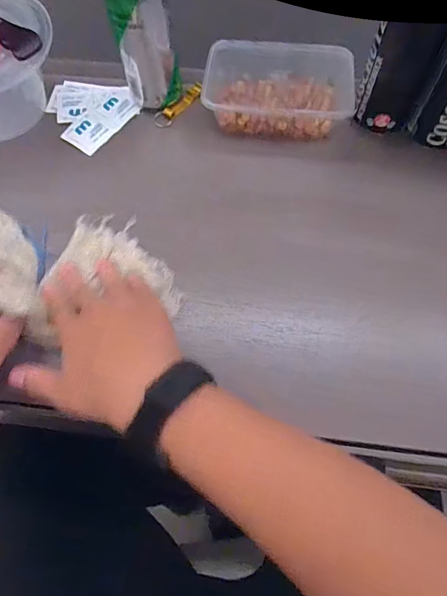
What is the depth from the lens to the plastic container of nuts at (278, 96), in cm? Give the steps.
Opposite edges: (201, 86), (355, 95)
Physical span across the line of sight ~ 18.4 cm
Span in pixels = sqrt((355 - 201)**2 + (95 - 86)**2) = 154 px
Focal length ~ 400 px
Depth = focal length * physical span / span in pixels = 400 * 18.4 / 154 = 47.8 cm
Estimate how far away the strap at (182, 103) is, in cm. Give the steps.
Opposite edges: (156, 125), (200, 84)
Physical span across the line of sight ~ 7.6 cm
Span in pixels = sqrt((200 - 156)**2 + (125 - 84)**2) = 60 px
Depth = focal length * physical span / span in pixels = 400 * 7.6 / 60 = 50.7 cm
